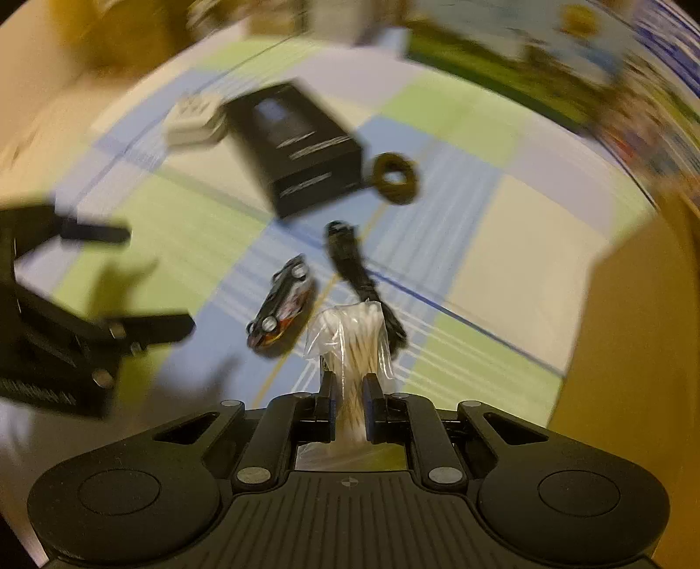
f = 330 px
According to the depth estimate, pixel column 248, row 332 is 19.7cm from the camera.
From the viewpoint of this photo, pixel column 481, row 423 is 7.5cm away.
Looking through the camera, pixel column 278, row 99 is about 23.1cm away.
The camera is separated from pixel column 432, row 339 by 20.9cm.
